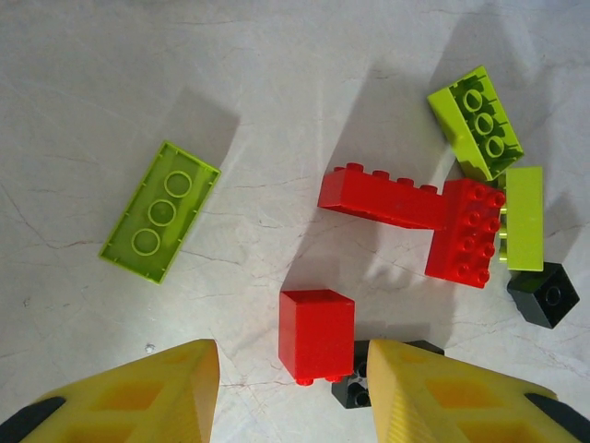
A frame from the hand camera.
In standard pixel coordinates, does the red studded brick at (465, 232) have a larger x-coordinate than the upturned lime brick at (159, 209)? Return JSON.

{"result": "yes"}

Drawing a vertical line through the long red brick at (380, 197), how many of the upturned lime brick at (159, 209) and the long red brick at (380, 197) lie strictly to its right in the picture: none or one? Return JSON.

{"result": "none"}

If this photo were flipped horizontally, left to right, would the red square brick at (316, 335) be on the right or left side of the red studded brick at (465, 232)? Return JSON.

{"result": "right"}

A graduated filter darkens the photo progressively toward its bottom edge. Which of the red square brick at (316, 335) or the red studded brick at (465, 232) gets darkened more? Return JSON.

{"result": "the red square brick"}

